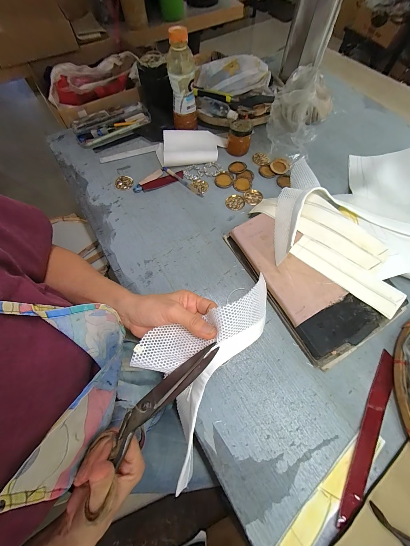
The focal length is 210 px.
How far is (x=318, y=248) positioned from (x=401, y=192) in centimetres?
27.5

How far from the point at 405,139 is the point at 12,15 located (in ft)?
4.343

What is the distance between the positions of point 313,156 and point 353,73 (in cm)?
109.0

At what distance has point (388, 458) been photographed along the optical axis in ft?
1.042

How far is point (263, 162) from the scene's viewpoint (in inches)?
21.83

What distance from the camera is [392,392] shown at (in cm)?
34.7

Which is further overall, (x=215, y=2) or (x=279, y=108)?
(x=215, y=2)

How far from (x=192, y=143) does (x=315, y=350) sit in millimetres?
562

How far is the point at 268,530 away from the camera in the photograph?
11.21 inches

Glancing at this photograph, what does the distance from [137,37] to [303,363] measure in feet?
3.985

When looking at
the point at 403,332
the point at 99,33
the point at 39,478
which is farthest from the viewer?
the point at 99,33

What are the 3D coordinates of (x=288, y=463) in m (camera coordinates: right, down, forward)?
(0.125, 0.286, 0.315)

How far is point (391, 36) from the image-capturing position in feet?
3.666

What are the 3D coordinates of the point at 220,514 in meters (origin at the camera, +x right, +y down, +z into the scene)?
(0.032, 0.497, 0.431)

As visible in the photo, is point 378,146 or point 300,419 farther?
point 378,146

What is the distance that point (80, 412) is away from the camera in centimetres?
25.3

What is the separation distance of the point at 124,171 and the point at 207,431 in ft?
1.995

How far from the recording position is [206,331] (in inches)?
10.27

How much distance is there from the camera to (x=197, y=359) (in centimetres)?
25.8

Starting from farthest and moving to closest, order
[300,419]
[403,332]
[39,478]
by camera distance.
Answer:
1. [403,332]
2. [300,419]
3. [39,478]

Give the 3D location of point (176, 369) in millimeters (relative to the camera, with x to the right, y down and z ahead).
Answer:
(-36, 121, 262)

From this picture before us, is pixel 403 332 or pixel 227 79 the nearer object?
pixel 403 332

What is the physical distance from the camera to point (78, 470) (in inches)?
9.97
